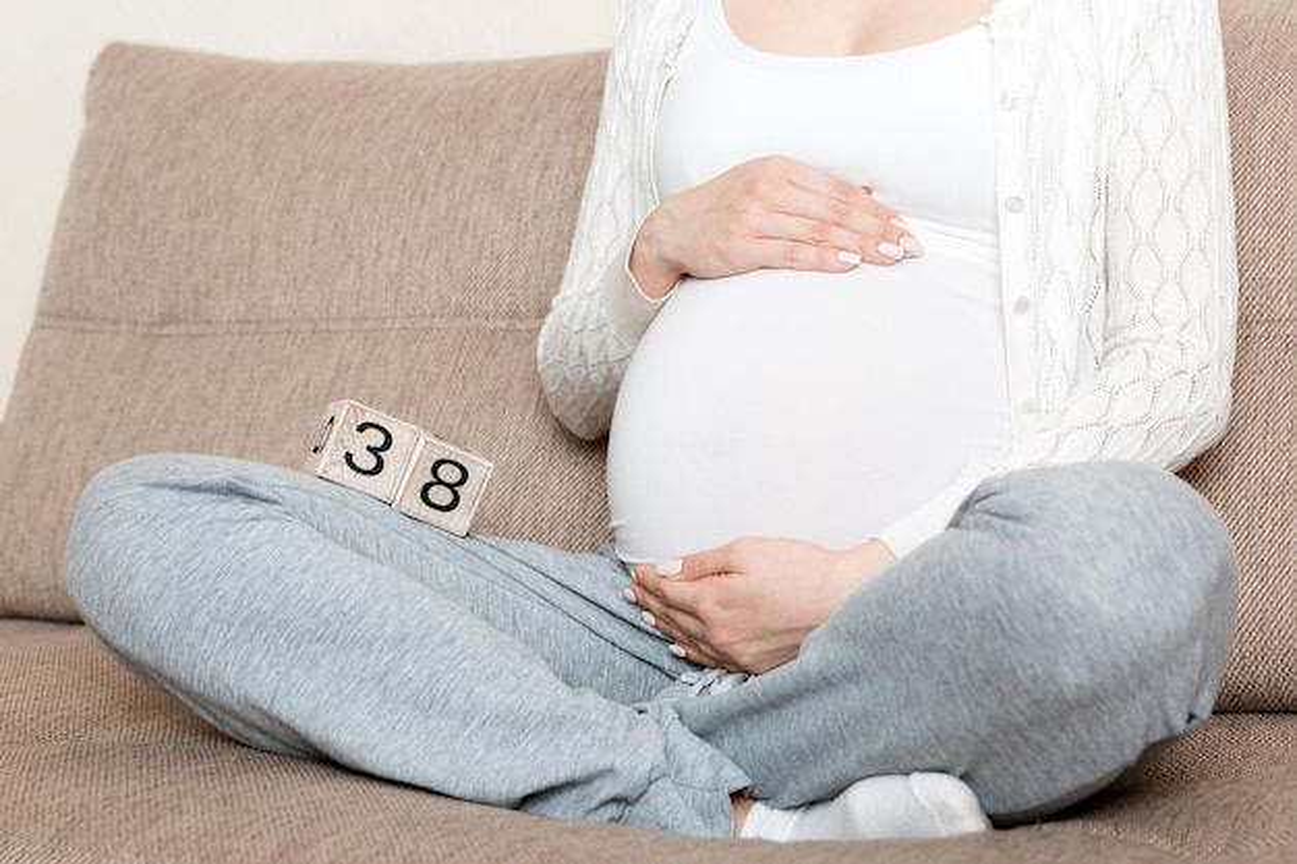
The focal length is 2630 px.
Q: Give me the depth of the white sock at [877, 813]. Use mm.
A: 1680 mm.
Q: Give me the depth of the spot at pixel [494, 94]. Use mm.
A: 2429 mm.
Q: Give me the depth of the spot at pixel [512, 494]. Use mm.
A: 2252 mm.
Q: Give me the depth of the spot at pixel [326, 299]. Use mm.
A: 2420 mm.
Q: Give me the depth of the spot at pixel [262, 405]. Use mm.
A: 2387 mm.
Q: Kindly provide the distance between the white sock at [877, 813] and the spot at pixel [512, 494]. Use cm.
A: 65.8 cm
